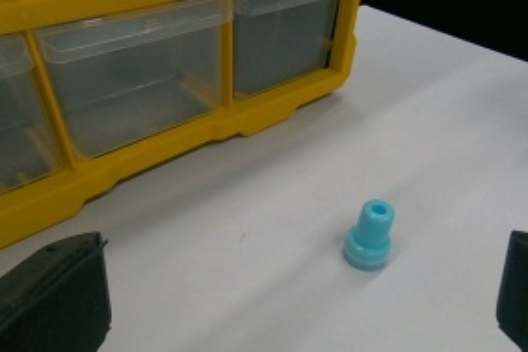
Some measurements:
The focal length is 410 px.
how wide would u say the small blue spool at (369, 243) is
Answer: 2.3 cm
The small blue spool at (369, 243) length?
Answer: 4.0 cm
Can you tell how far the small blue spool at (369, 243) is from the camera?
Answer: 22.4 cm
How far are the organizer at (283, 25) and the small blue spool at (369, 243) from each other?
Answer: 18.2 cm
